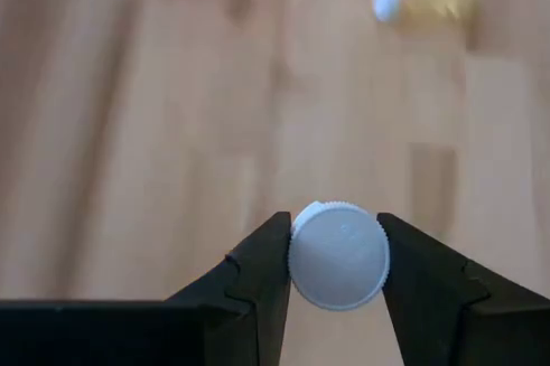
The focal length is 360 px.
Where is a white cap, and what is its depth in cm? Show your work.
Position in the image: (338, 261)
Endpoints: (337, 310), (341, 203)
Size in the image = sqrt((341 - 337)**2 + (310 - 203)**2) = 107 px
Actual size ~ 2.5 cm
Depth = focal length * actual size / size in the image = 360 * 2.5 / 107 = 8.4 cm
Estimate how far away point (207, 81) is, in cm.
22.5
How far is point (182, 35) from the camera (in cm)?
23.1
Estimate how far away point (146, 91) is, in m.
0.220
